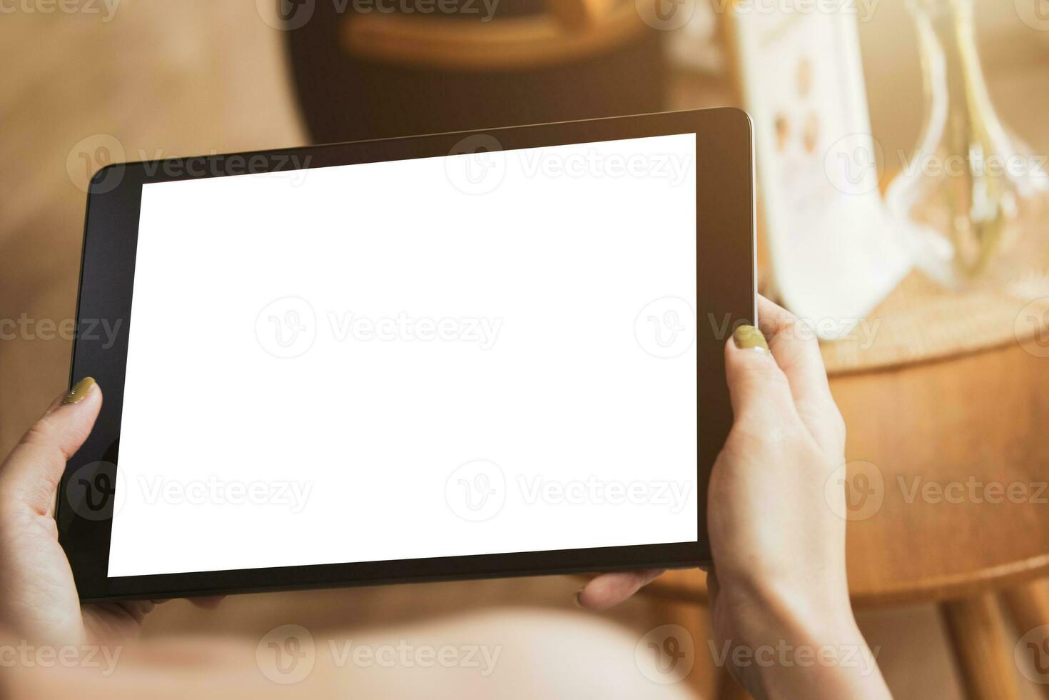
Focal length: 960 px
Looking at this photo, what's the depth of pixel (827, 533)? Use cm.
Answer: 35.8 centimeters.
How far into the scene is the digital tablet at (408, 356), counting from the camera? Use cm.
Answer: 35.1 centimeters.
camera to pixel (349, 191) distance pls
Use cm.
Answer: 37.1 centimeters.
distance pixel (349, 191) and the digital tablet at (408, 356)
Use cm.
Answer: 7.1 centimeters.
Seen from the camera, which is farther off, pixel (965, 15) or pixel (129, 446)?
Answer: Pixel (965, 15).
what's the real distance pixel (129, 446) to pixel (965, 15)
Use cm.
Answer: 44.7 centimeters.
